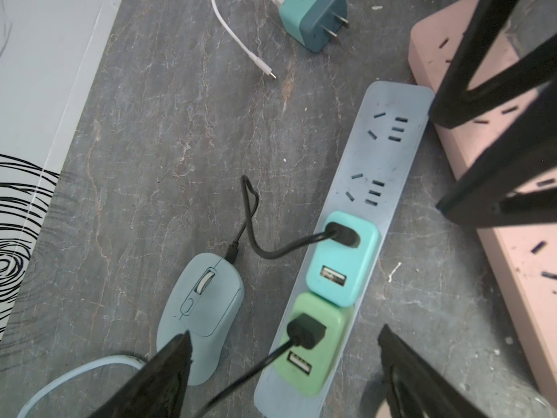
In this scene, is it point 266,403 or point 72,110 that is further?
point 72,110

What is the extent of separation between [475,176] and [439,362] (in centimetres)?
13.7

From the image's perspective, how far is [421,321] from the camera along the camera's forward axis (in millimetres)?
155

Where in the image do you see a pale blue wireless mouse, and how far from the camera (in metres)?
(202, 315), 0.184 metres

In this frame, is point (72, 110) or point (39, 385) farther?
point (72, 110)

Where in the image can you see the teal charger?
(340,260)

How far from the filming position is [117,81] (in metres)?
0.33

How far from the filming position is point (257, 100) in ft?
0.77

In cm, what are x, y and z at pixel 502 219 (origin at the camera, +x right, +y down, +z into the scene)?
(7.3, 0.3, 7.5)

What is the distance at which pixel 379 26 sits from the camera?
0.20m

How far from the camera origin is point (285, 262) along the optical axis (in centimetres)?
19.8

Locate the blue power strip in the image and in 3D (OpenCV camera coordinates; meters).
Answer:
[391,152], at (0.074, -0.034, 0.152)

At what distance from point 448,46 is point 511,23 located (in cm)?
6.0

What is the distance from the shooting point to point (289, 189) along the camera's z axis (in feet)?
0.68

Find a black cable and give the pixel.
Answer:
(259,250)

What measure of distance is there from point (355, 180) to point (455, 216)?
3.14 inches

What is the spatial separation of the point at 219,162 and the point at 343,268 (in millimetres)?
175

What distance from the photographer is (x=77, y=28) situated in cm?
35.8

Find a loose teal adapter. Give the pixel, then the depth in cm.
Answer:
[314, 21], 19.2 cm

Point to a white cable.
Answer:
[242, 46]

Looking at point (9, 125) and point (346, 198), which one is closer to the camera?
point (346, 198)

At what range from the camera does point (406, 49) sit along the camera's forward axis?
18.5 centimetres

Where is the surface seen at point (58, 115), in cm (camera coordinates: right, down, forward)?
(-33.5, -13.3, 36.7)
